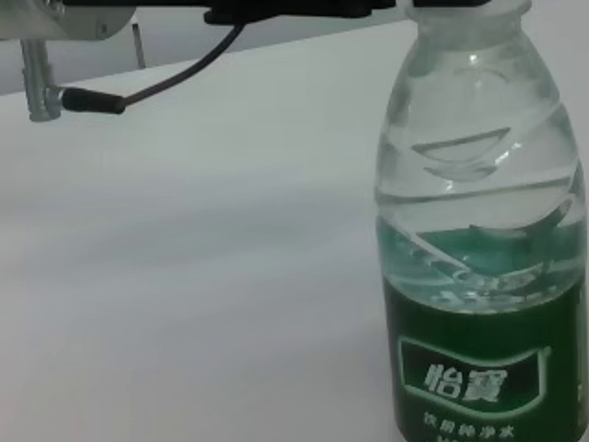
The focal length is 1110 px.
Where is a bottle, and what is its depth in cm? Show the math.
Location: (479, 179)
Opposite edges: (378, 221), (584, 218)
Apparent span = sqrt((584 - 378)^2 + (221 - 218)^2) = 206 px
Actual span ≈ 5.7 cm
Depth = focal length * actual span / apparent span = 1110 * 5.7 / 206 = 30.7 cm
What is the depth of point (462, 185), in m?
0.296
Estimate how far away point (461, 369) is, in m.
0.310
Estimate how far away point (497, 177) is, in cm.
29.6
